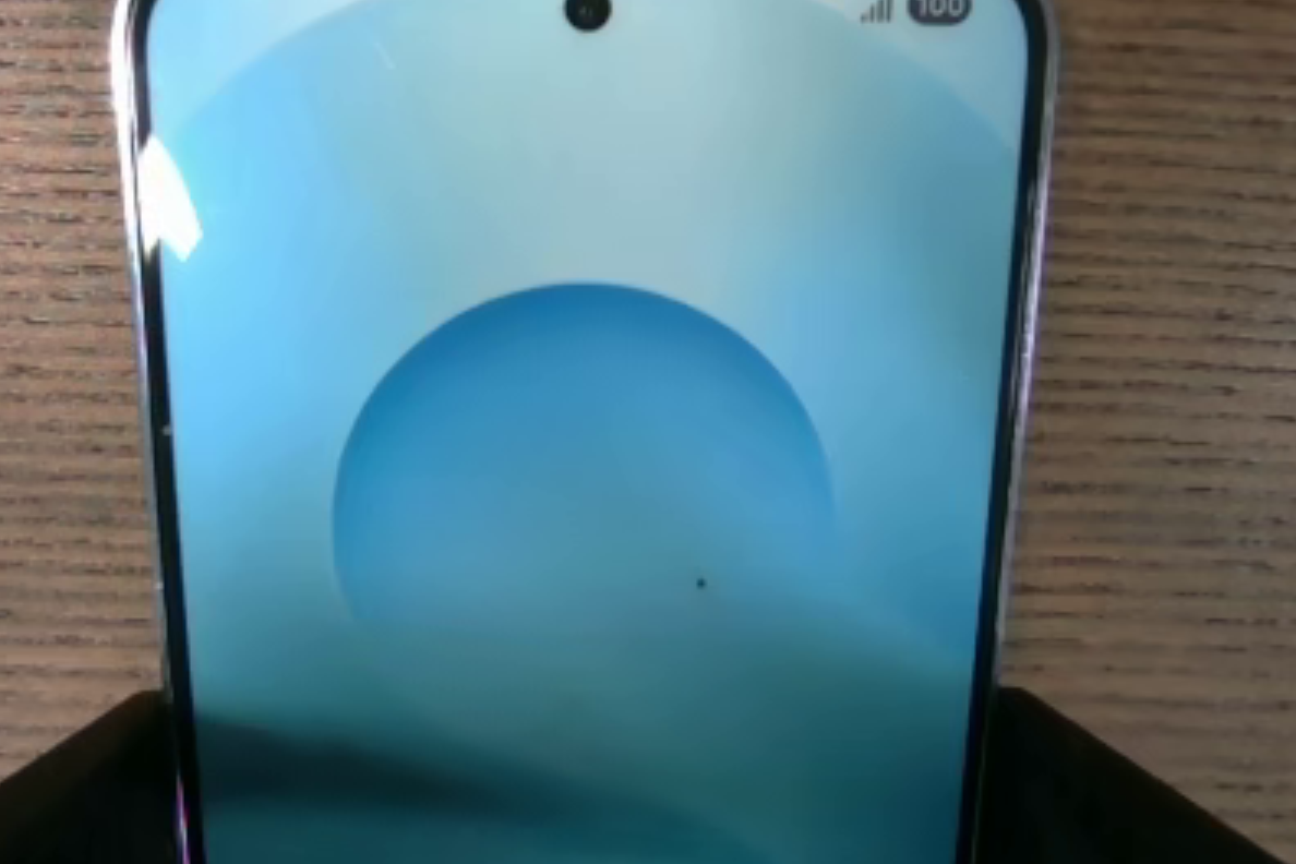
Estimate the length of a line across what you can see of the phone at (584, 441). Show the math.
Actual span ≈ 6.6 cm
Endpoints: (148, 441), (1019, 441)
Span in the image = 1019 - 148 = 871 px
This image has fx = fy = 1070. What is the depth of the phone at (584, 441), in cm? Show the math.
Depth = focal length × actual span / span in the image = 1070 × 6.6 / 871 = 8.1 cm
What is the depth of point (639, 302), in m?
0.077
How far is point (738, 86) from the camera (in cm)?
7.3
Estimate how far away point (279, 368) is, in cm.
7.7
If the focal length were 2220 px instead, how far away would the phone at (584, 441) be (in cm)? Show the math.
Depth = focal length × actual span / span in the image = 2220 × 6.6 / 871 = 16.8 cm
